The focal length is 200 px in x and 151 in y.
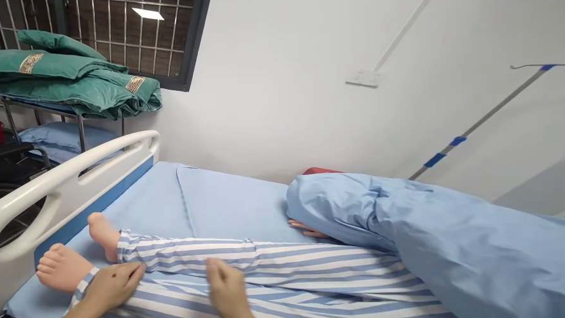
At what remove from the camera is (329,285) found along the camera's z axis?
1.884 ft

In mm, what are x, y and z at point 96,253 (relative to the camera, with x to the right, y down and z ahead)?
(-444, 324, 346)

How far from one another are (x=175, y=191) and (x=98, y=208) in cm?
32.0

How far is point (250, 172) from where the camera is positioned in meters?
1.249

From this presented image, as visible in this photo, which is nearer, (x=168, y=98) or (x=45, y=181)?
(x=45, y=181)

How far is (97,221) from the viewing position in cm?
30.3

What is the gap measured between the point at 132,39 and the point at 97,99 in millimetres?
1541

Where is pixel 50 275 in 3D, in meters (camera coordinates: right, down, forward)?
(-0.353, 0.256, 0.183)

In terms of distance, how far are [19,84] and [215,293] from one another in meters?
1.404

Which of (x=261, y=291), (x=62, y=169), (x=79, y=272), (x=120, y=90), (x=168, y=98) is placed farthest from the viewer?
(x=168, y=98)

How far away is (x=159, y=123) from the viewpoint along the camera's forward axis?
4.000ft

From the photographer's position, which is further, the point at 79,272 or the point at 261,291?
the point at 261,291

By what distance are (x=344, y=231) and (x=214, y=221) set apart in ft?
1.299

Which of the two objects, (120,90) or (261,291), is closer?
(261,291)

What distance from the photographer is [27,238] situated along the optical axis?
0.211m

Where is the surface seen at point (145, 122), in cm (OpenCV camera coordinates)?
(-95.3, -38.3, 124.4)

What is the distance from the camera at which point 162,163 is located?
0.906 m

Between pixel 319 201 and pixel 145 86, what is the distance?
1108mm

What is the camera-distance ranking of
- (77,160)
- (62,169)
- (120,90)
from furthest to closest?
1. (120,90)
2. (77,160)
3. (62,169)

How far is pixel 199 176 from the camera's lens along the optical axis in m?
0.913

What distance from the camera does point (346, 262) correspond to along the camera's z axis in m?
0.614

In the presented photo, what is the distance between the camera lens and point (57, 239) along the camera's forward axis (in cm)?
27.2

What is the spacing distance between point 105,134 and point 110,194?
0.953m
